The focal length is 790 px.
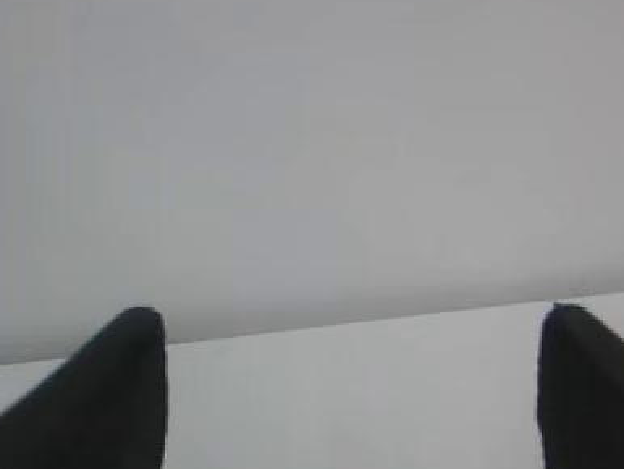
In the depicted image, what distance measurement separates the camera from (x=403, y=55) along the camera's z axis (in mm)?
391

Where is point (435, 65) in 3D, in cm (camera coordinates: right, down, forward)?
(6.3, -8.6, 39.6)

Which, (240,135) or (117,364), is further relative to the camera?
(240,135)

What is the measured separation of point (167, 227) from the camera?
437mm

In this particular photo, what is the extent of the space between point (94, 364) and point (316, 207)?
0.34m

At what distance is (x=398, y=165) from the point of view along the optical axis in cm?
43.3

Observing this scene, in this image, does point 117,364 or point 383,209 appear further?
point 383,209

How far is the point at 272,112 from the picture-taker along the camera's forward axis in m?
0.40

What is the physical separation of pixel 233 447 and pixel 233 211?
12.1 centimetres

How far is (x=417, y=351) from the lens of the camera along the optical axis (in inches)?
18.07

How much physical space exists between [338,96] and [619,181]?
0.18 m

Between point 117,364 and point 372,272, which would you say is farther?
point 372,272

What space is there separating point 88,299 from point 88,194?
0.234ft

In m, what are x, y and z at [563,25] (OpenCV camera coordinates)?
(0.128, -0.106, 0.392)

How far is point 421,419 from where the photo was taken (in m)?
0.42

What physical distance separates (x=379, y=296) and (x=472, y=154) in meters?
0.11

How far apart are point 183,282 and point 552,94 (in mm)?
230

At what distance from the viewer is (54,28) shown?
360mm

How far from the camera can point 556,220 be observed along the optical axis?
0.47 meters

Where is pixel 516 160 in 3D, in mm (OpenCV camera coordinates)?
(115, -41, 441)

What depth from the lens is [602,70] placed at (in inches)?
16.18
